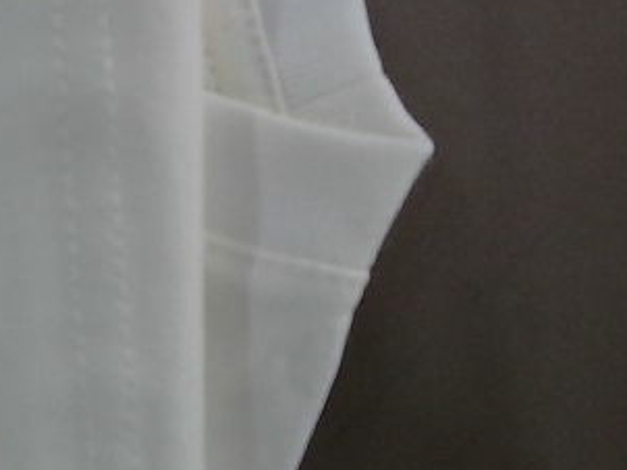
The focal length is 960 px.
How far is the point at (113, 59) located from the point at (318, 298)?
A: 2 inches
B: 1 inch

A

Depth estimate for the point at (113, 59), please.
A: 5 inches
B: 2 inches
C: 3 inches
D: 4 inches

A

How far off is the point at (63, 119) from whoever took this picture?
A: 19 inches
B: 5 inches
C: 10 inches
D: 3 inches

B

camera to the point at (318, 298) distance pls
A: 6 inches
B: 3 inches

A

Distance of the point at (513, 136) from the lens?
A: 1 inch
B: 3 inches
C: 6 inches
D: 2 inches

C

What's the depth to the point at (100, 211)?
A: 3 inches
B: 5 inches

B

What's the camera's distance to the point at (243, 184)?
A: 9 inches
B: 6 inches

B

